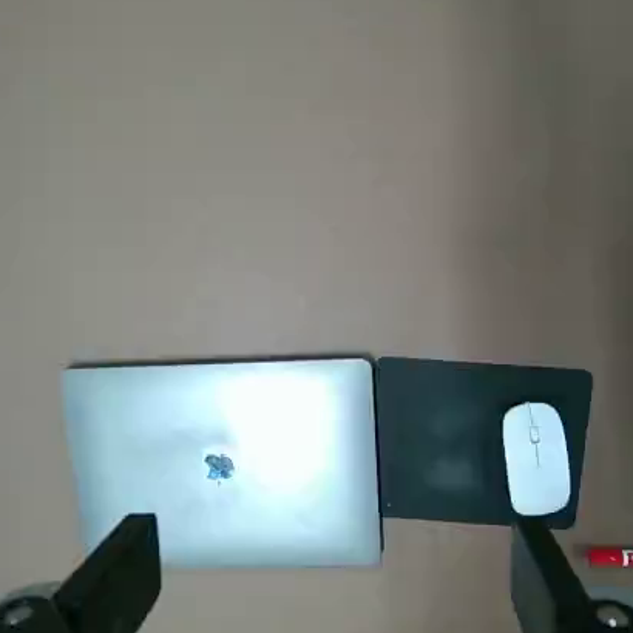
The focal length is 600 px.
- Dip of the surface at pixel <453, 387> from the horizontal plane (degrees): 1
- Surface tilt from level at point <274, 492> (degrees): 0
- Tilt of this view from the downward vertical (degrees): 11
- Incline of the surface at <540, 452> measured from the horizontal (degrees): 4
